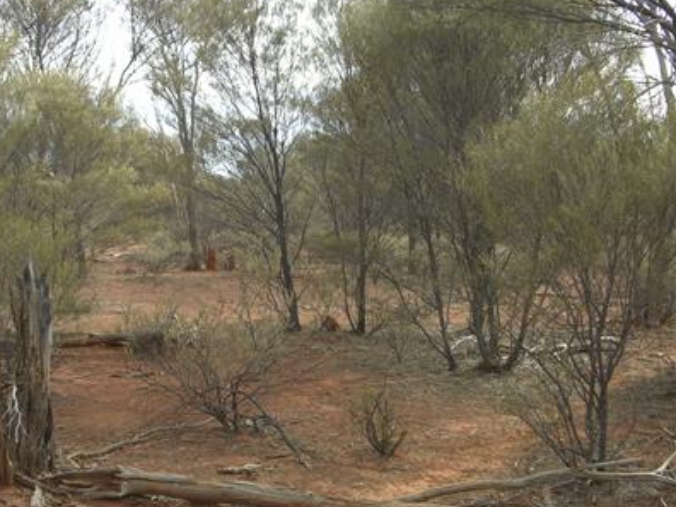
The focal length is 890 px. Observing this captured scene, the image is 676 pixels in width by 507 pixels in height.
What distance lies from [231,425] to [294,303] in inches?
257

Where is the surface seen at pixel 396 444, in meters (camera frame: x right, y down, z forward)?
(0.52, 1.69, 7.89)

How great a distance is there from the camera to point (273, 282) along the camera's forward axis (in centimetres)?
1506

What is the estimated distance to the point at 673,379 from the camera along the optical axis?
10.4 meters

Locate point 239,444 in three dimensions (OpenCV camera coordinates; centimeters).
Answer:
(-92, 180, 834)

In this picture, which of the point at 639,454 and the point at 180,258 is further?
the point at 180,258

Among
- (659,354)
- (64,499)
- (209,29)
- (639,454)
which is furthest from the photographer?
(209,29)

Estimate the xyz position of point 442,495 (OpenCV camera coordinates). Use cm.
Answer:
(72, 167, 617)

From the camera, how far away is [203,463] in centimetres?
766

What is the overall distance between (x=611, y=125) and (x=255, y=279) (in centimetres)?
942

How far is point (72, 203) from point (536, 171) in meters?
11.6

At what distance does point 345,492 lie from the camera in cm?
685

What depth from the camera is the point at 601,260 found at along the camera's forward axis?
649 cm

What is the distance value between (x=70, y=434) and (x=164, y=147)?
47.0 ft

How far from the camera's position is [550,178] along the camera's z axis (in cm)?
715

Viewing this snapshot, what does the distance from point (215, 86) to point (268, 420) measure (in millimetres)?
8755

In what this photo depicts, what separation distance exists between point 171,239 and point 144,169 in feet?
20.9

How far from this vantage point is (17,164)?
15657 mm

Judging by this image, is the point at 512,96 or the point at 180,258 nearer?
the point at 512,96

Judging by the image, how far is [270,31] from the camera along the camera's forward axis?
15.3 metres

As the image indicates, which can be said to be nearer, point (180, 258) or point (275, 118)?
point (275, 118)

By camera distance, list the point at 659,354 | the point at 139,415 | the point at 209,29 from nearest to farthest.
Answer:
the point at 139,415, the point at 659,354, the point at 209,29

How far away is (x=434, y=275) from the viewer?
490 inches
